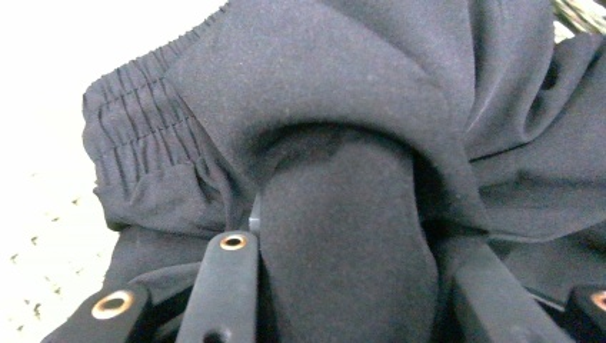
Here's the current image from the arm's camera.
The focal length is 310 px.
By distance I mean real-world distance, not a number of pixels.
Checking: how far is the point at <2, 93> from the point at <109, 13>? -> 61 mm
Would you say the point at <2, 93> lies more than 300 mm from where the camera is? Return a boolean. -> False
How far away does the point at <100, 250> sit from the point where this was shot? -> 122 mm
Does the point at <87, 185> sit beyond the 200 mm mark from the camera? Return a boolean. -> False
How long would a straight line from the point at <100, 250> to the point at <87, 185> be? -> 29 mm
